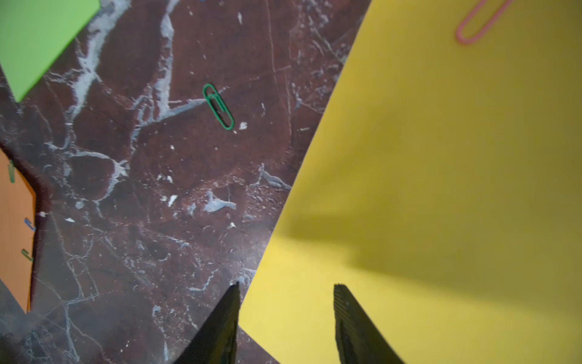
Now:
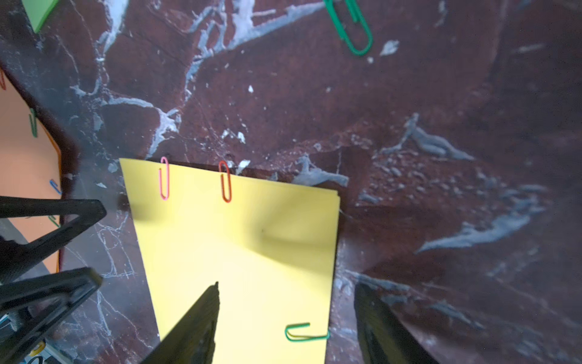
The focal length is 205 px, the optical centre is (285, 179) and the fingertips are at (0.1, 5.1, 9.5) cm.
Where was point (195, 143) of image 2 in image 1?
[140, 184]
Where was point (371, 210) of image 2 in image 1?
[251, 224]
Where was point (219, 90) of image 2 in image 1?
[152, 148]
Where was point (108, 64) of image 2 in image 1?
[75, 127]
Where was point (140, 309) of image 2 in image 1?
[105, 328]
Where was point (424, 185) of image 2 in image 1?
[275, 206]
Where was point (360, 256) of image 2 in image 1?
[251, 257]
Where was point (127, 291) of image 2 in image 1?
[93, 313]
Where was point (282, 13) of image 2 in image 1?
[185, 103]
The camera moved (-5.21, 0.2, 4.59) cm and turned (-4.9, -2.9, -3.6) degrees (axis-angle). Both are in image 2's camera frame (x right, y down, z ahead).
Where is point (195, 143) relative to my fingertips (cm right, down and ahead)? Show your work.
Same point in image 1: (140, 184)
Lens distortion: small
With the camera's turn undone = (140, 184) rotated by (4.9, 2.9, 3.6) degrees = (155, 158)
Shift in x = 155 − 195 = -40 px
Pixels from centre = 155 − 285 = -130 px
Depth = (focal length × move right − pixels from centre × move ahead) / shift = (205 × (-5.21) − (-130) × 4.59) / (-40) = (-1068.05 − (-596.7)) / (-40) = -471.35 / (-40) = 11.8 cm
Right of the camera ≈ -5.2 cm
Down from the camera ≈ -1.9 cm
From the fingertips = (right, down, depth) − fingertips = (-5.2, -1.9, 11.8) − (0.1, 5.1, 9.5) = (-5.3, -7.0, 2.3) cm
Between the fingers? no
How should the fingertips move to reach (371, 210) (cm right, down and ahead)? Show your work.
Same point in image 1: (251, 224)
Lens distortion: small
With the camera's turn undone = (251, 224) rotated by (4.9, 2.9, 3.6) degrees = (260, 204)
Shift in x = 260 − 371 = -111 px
Pixels from centre = 260 − 285 = -25 px
Depth = (focal length × move right − pixels from centre × move ahead) / shift = (205 × (-5.21) − (-25) × 4.59) / (-111) = (-1068.05 − (-114.75)) / (-111) = -953.3 / (-111) = 8.6 cm
Right of the camera = (x − centre x) × depth / focal length = (371 − 285) × 8.6 / 205 = 3.6 cm
Down from the camera = (y − centre y) × depth / focal length = (210 − 179) × 8.6 / 205 = 1.3 cm
From the fingertips = (right, down, depth) − fingertips = (3.6, 1.3, 8.6) − (0.1, 5.1, 9.5) = (3.5, -3.8, -0.9) cm
Between the fingers? no
